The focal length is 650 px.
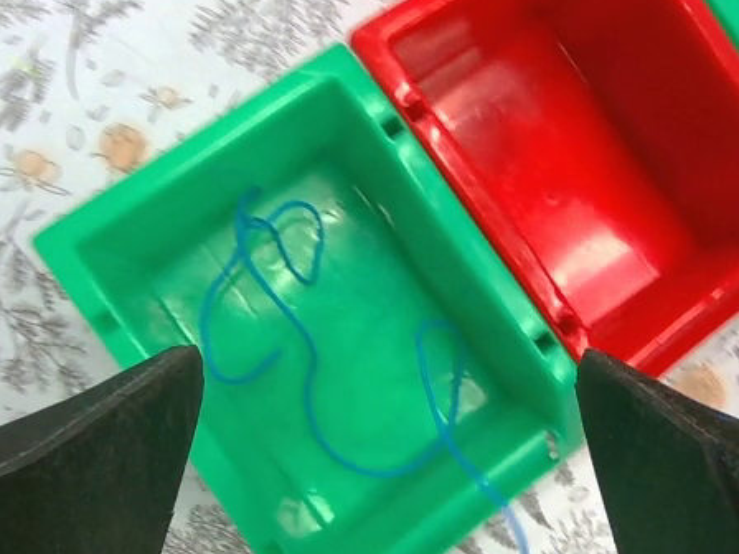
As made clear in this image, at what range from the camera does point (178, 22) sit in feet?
0.96

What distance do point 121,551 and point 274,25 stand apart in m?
0.25

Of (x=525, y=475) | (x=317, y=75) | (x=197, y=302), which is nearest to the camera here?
(x=317, y=75)

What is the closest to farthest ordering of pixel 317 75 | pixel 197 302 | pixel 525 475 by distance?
pixel 317 75
pixel 525 475
pixel 197 302

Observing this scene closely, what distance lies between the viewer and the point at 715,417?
3.85 inches

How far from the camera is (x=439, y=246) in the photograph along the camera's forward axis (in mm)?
232

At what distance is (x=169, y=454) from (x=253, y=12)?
0.745 ft

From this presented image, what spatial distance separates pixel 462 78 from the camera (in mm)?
296

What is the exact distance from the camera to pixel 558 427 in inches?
9.51

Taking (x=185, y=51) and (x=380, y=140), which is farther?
(x=185, y=51)

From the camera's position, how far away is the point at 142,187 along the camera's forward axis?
21.0 centimetres

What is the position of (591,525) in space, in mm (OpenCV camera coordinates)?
(103, 115, 293)

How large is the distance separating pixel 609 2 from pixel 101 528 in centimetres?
26.2

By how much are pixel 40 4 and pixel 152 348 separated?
17.4cm

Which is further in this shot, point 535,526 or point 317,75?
point 535,526

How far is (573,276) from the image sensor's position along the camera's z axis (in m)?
0.30

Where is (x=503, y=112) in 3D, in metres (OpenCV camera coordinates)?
(0.063, -0.076, 0.300)

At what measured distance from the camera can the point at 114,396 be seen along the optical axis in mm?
109

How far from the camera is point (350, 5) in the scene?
0.30m

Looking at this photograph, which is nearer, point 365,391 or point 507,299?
point 507,299

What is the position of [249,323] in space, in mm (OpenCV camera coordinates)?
(-51, 20, 282)

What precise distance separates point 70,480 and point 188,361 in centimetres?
5.2

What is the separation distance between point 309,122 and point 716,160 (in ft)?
0.55
